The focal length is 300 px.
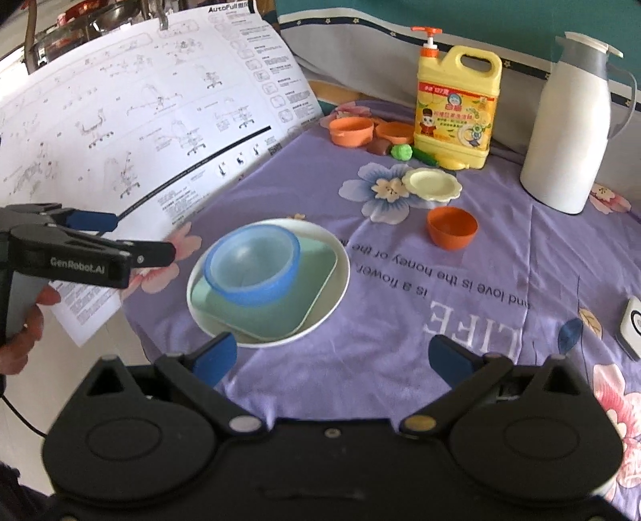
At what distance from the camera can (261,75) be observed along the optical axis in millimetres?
615

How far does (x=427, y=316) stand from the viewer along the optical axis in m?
0.30

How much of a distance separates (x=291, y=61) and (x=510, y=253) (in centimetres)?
72.9

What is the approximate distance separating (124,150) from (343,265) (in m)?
0.45

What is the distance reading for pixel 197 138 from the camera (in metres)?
0.51

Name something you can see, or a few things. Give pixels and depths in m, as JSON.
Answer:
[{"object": "white plate", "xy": [333, 296], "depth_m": 0.300}, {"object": "blue bowl", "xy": [252, 268], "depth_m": 0.341}, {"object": "green plate", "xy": [281, 312], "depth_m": 0.296}]

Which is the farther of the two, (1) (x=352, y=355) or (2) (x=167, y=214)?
(2) (x=167, y=214)

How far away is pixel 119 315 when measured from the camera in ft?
1.34

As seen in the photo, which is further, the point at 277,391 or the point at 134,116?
the point at 134,116

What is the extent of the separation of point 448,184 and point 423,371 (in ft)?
1.07

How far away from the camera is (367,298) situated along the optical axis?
0.32 meters

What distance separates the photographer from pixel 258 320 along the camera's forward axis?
293 mm

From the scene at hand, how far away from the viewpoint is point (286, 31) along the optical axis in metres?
0.65

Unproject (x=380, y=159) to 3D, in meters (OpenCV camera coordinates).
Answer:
(0.093, -0.200, 0.532)

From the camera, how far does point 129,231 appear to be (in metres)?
0.42

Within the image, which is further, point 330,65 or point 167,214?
point 330,65

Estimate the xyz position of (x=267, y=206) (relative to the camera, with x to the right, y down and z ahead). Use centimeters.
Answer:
(-10.1, -9.4, 45.8)

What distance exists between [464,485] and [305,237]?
350 millimetres
